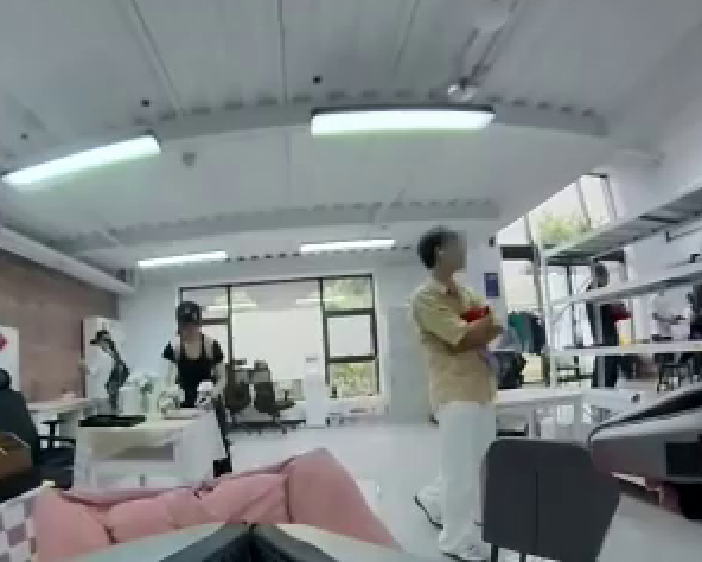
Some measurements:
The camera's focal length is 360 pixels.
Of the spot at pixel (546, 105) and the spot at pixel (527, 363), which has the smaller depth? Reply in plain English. Should be the spot at pixel (546, 105).
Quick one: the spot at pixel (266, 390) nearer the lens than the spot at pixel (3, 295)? No.
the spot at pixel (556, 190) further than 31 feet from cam No.
